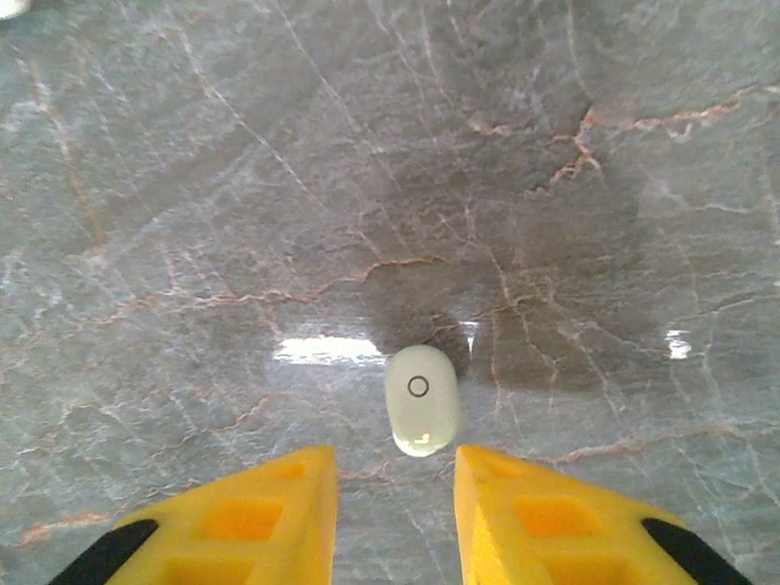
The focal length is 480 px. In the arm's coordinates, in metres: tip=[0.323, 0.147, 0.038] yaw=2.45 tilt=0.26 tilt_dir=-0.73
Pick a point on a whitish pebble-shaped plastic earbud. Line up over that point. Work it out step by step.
Whitish pebble-shaped plastic earbud: at (423, 400)
Where the gripper would land: (406, 441)
Gap right in the image ≈ 0.002 m
Gap up in the image ≈ 0.008 m
Image right, in the arm's axes = (cos(yaw), sin(yaw)) = (cos(2.45), sin(2.45)) = (-0.770, 0.638)
Image up, in the arm's axes = (-sin(yaw), cos(yaw)) = (-0.638, -0.770)
Move = gap right × image right + gap up × image up = 0.002 × (-0.770, 0.638) + 0.008 × (-0.638, -0.770) = (-0.007, -0.005) m
Goal = tip + move = (0.323, 0.147) + (-0.007, -0.005) = (0.316, 0.142) m
Distance to move = √((-0.007)² + (-0.005)²) = 0.009 m
Lined up to begin with (within 0.02 m)? 0.009 < 0.02, so yes
